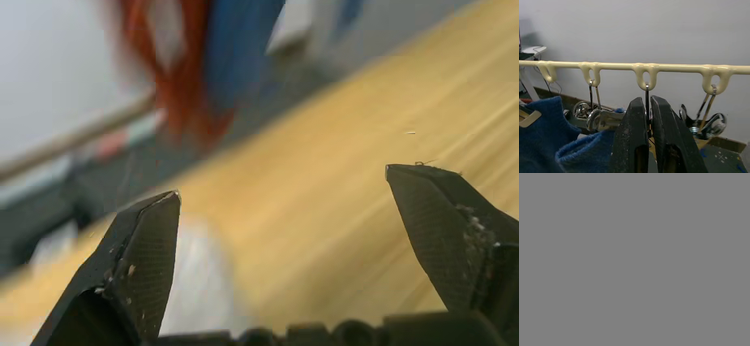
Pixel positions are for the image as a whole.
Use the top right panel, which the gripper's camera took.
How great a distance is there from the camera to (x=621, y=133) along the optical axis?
67mm

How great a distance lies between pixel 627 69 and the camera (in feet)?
0.42

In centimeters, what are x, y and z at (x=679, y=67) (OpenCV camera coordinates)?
(3.7, -1.5, 11.7)

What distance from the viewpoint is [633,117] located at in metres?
0.07

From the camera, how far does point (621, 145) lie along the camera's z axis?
0.202ft

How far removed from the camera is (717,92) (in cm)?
12.3

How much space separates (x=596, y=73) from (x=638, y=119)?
0.08 m

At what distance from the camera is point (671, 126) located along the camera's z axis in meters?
0.07

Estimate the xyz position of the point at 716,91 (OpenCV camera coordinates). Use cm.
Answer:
(7.1, 0.5, 12.2)

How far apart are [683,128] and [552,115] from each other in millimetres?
146

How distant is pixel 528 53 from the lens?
0.89 m

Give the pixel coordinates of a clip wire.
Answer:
[646,94]

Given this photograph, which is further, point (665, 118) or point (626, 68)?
point (626, 68)

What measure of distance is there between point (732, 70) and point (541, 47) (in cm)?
111.4

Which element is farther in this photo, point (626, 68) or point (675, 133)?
point (626, 68)

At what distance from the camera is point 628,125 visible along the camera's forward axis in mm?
69

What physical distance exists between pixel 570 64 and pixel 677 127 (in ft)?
0.42
